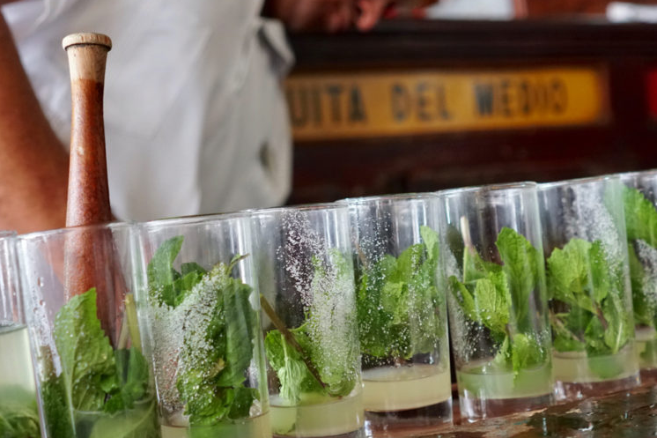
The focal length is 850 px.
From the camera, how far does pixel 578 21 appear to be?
216 cm

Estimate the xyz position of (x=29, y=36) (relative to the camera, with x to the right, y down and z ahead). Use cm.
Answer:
(-39, -24, 111)

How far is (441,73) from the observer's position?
2.00m

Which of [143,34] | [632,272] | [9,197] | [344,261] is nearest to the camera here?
[344,261]

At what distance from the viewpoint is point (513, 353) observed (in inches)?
26.1

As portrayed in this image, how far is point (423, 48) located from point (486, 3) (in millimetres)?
745

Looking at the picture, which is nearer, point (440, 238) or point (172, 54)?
point (440, 238)

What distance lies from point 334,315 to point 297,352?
0.04m

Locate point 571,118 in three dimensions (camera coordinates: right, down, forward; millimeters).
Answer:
(612, -253, 2156)

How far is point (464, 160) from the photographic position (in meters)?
2.01

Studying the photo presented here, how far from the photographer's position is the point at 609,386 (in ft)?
2.34

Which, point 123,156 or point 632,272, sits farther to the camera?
point 123,156

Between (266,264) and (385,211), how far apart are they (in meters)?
0.10

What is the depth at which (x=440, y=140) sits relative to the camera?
78.1 inches

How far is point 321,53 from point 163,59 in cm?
68

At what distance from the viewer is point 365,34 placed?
186cm

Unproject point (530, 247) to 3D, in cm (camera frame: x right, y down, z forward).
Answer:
(16, 2, 67)

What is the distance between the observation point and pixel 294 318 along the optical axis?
1.94ft

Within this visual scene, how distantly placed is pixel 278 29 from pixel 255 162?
0.29 metres

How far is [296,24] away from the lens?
5.86ft

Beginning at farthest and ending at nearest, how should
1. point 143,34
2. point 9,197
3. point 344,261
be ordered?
point 143,34
point 9,197
point 344,261

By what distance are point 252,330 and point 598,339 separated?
0.30 meters

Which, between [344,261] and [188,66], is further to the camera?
[188,66]
